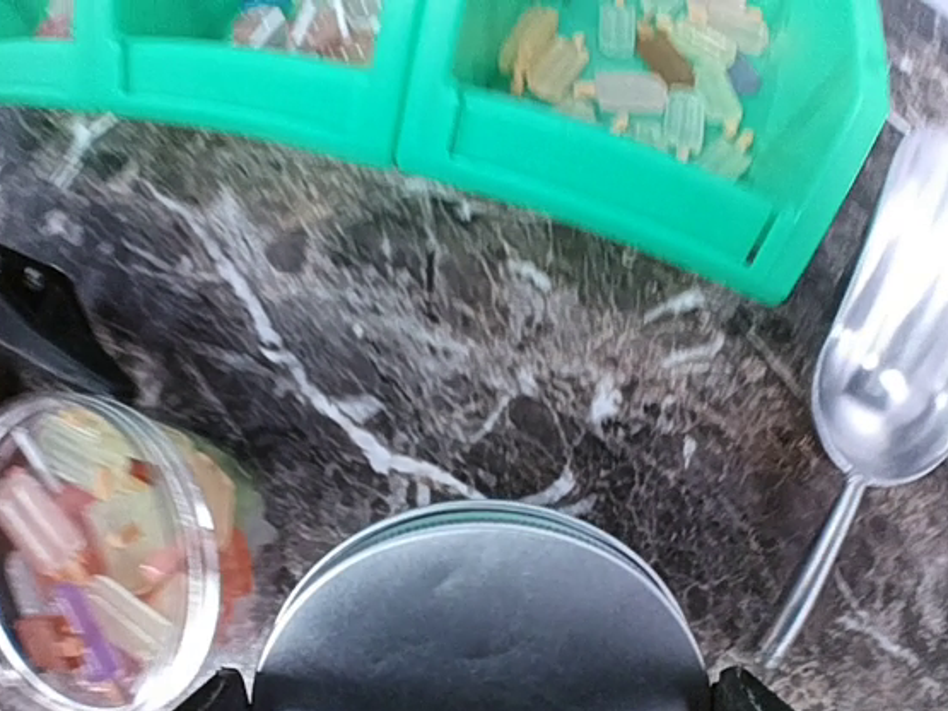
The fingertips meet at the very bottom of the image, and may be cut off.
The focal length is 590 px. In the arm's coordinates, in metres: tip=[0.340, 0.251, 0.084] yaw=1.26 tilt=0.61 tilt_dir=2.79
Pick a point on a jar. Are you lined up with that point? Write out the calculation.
Jar: pixel (101, 522)
Going straight down, the gripper lands at: (479, 709)
Error right in the picture: about -0.091 m
Error up in the picture: about 0.029 m
Picture right, in the arm's axes = (cos(yaw), sin(yaw)) = (cos(1.26), sin(1.26)) = (0.306, 0.952)
Picture up, in the arm's axes = (-sin(yaw), cos(yaw)) = (-0.952, 0.306)
Move = error right * picture right + error up * picture up = -0.091 * (0.306, 0.952) + 0.029 * (-0.952, 0.306) = (-0.055, -0.078) m
Target = tip + move = (0.340, 0.251) + (-0.055, -0.078) = (0.285, 0.173) m
Distance to move = sqrt((-0.055)^2 + (-0.078)^2) = 0.095 m
Lined up (within 0.02 m)? 0.095 >= 0.02, so no
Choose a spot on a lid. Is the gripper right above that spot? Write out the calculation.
Lid: pixel (438, 657)
Going straight down, the gripper lands at: (479, 709)
Error right in the picture: about -0.007 m
Error up in the picture: about 0.011 m
Picture right, in the arm's axes = (cos(yaw), sin(yaw)) = (cos(1.26), sin(1.26)) = (0.306, 0.952)
Picture up, in the arm's axes = (-sin(yaw), cos(yaw)) = (-0.952, 0.306)
Move = error right * picture right + error up * picture up = -0.007 * (0.306, 0.952) + 0.011 * (-0.952, 0.306) = (-0.013, -0.003) m
Target = tip + move = (0.340, 0.251) + (-0.013, -0.003) = (0.327, 0.248) m
Distance to move = sqrt((-0.013)^2 + (-0.003)^2) = 0.013 m
Lined up (within 0.02 m)? 0.013 < 0.02, so yes
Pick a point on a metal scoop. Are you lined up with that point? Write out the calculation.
Metal scoop: pixel (916, 334)
Going straight down, the gripper lands at: (479, 709)
Error right in the picture: about 0.130 m
Error up in the picture: about 0.080 m
Picture right, in the arm's axes = (cos(yaw), sin(yaw)) = (cos(1.26), sin(1.26)) = (0.306, 0.952)
Picture up, in the arm's axes = (-sin(yaw), cos(yaw)) = (-0.952, 0.306)
Move = error right * picture right + error up * picture up = 0.130 * (0.306, 0.952) + 0.080 * (-0.952, 0.306) = (-0.036, 0.148) m
Target = tip + move = (0.340, 0.251) + (-0.036, 0.148) = (0.304, 0.399) m
Distance to move = sqrt((-0.036)^2 + 0.148^2) = 0.152 m
Lined up (within 0.02 m)? 0.152 >= 0.02, so no
